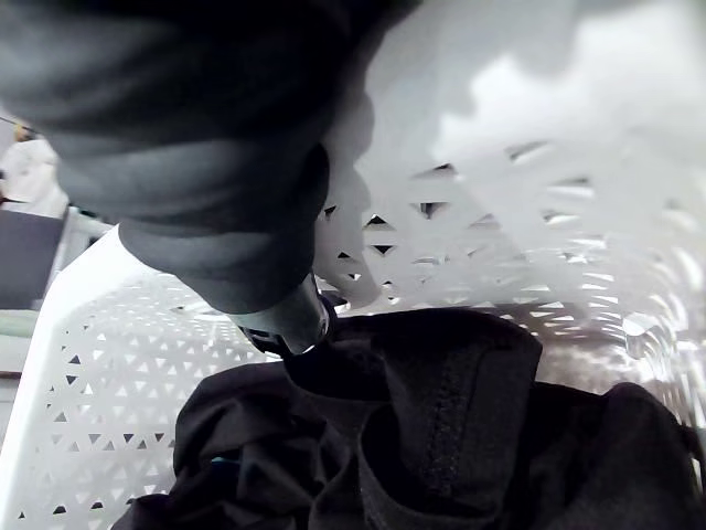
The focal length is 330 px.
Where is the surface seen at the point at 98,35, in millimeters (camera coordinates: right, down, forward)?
(-27, -27, 36)

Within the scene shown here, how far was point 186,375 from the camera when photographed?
8.65 inches

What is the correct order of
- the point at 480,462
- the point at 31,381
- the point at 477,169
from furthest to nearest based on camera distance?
the point at 31,381 > the point at 480,462 > the point at 477,169

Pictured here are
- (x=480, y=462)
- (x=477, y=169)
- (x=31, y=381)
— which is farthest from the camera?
(x=31, y=381)

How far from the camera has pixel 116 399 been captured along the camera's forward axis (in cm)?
19.3

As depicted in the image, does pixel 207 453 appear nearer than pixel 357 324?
No

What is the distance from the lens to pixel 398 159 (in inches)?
2.56

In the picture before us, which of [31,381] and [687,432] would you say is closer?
[687,432]

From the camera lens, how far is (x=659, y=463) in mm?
99

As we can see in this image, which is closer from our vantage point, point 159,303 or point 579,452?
point 579,452

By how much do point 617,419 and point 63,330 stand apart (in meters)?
0.253

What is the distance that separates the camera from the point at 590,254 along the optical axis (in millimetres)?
88

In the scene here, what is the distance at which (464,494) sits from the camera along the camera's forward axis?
9.3 cm

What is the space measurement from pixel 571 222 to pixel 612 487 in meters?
0.084

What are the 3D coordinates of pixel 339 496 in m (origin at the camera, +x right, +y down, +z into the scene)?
(-0.001, 0.080, 0.121)

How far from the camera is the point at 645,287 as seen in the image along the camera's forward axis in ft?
0.312

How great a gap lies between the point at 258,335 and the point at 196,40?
8.1 cm

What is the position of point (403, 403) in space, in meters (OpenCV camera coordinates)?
(0.018, 0.038, 0.099)

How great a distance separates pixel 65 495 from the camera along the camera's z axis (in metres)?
0.169

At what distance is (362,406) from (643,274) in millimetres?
90

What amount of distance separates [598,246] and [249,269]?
86 mm

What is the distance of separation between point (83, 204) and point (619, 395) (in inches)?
6.74

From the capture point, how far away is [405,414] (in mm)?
98
